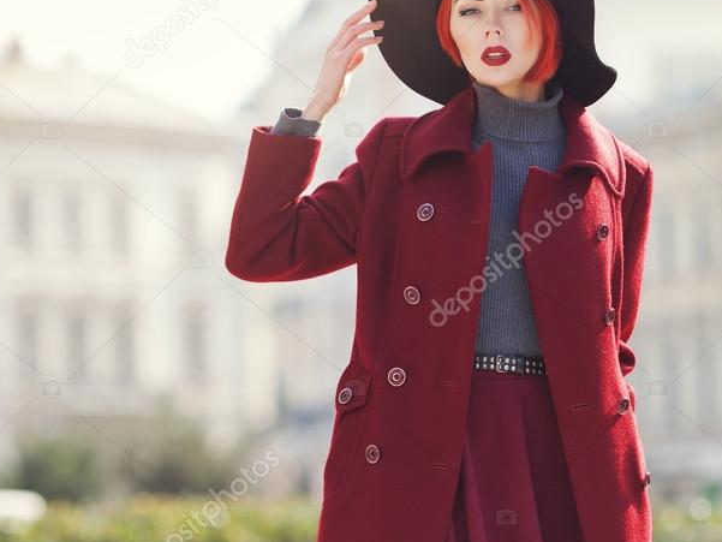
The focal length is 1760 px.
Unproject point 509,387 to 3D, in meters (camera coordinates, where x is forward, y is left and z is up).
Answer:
(3.29, -0.28, -0.22)

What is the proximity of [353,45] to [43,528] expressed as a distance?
6.57m

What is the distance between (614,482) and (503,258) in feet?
1.56

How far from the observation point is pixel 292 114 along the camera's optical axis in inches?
136

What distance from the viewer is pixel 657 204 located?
49.1 meters

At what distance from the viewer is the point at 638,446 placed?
3.36 metres

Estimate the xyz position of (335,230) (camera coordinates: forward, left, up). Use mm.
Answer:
(3434, 49, 79)

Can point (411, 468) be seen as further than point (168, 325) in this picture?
No

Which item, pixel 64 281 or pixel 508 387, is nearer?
pixel 508 387

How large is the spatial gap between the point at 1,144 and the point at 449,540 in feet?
160

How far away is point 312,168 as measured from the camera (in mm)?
3408

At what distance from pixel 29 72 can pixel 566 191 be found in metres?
47.7

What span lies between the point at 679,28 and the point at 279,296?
574 inches

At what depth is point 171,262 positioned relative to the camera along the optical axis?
178ft

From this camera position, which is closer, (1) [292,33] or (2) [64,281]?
(1) [292,33]

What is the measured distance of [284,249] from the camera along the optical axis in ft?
11.1

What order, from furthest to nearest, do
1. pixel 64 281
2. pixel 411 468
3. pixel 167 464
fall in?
1. pixel 64 281
2. pixel 167 464
3. pixel 411 468

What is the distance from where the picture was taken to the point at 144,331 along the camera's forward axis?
5420 cm

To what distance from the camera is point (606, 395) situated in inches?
129

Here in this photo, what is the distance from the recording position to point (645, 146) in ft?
154

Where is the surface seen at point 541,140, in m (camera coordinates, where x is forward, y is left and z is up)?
(3.53, -0.36, 0.26)

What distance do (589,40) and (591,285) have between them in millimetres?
523

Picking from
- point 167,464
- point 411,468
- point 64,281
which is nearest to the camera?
point 411,468
